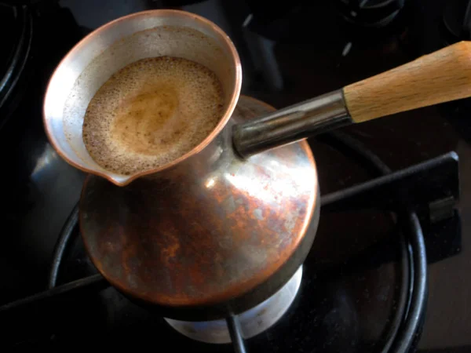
Between the gas burner at pixel (x=246, y=318) and the spot at pixel (x=147, y=17), the one that comes first in depth is the spot at pixel (x=147, y=17).
The direct distance between the copper body at pixel (x=192, y=196) and the metal handle shaft at pixel (x=290, y=125) works out to 4 cm.
The pot rim appears at a camera distance of 25 cm.
From where the picture was taken, the spot at pixel (x=458, y=121) is about 38 cm away.
A string stretched from the pot rim at pixel (x=195, y=149) to the gas burner at pixel (x=246, y=318) would measure 12 cm.
